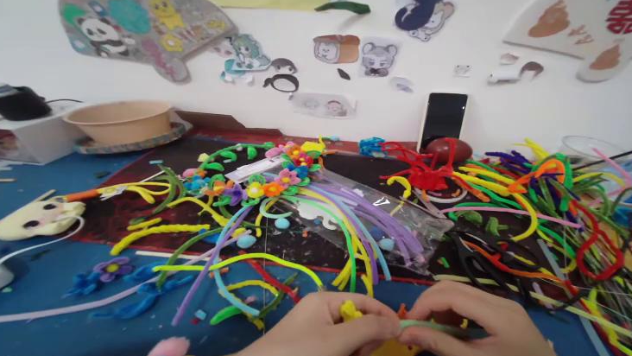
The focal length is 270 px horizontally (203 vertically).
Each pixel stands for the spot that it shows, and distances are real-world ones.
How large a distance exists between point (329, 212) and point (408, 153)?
0.201 m

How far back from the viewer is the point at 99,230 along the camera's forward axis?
402mm

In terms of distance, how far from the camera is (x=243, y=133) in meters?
0.651

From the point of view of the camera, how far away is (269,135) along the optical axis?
0.648 m

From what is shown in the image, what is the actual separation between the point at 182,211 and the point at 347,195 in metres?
0.245

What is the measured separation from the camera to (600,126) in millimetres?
494

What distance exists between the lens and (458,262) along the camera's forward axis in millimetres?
326

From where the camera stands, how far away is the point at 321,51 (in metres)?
0.470

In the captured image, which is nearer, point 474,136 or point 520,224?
point 520,224

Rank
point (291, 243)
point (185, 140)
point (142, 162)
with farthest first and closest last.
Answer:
point (185, 140)
point (142, 162)
point (291, 243)

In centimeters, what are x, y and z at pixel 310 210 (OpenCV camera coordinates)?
(-0.6, 6.2, 40.6)

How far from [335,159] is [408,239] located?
24.4 centimetres

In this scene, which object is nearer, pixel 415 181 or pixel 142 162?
pixel 415 181

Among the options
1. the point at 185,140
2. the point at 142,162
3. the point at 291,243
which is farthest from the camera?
the point at 185,140

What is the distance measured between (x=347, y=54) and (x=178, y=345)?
1.739ft

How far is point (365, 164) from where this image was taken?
19.75 inches

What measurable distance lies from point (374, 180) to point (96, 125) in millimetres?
526

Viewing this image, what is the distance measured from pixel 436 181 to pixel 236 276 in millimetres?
315

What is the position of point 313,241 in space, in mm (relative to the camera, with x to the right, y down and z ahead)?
(-1, 109, 368)

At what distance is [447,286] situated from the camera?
0.211 meters

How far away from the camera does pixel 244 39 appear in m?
0.478

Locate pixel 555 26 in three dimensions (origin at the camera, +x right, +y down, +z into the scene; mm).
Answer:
(371, -309, 365)

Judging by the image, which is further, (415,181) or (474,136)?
(474,136)
